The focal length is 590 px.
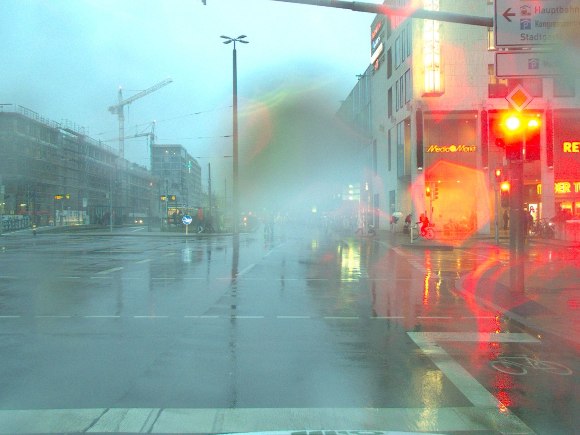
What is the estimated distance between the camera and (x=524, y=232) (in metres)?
42.3

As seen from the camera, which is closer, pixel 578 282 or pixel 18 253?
pixel 578 282

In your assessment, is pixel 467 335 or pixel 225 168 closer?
pixel 467 335

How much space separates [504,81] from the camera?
11251 millimetres

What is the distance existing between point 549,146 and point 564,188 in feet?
25.8

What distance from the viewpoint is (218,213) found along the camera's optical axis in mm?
40291

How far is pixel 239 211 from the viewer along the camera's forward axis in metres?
46.6

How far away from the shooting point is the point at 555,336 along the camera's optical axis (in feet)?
23.7

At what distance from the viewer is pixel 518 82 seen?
11.2m

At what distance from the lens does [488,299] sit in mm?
10583

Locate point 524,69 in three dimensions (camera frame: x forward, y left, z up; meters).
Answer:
(11.07, -4.49, 2.71)

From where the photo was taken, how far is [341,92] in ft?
185

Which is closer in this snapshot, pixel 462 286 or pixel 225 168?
pixel 462 286

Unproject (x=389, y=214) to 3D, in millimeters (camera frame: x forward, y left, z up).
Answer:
(54944, -9347, 255)

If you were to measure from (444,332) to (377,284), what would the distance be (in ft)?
164

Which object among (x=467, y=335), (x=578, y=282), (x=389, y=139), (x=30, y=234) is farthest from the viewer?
(x=389, y=139)

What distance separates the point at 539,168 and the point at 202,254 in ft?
94.9

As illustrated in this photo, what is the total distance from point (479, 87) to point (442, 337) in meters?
5.91

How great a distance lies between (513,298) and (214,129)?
31620 millimetres

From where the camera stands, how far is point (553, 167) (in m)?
45.0

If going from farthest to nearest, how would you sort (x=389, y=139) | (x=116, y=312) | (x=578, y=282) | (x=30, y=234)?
(x=389, y=139) → (x=30, y=234) → (x=578, y=282) → (x=116, y=312)

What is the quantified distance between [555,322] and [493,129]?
4472mm

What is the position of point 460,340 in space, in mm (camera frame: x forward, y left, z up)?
(7223, -2119, -1455)
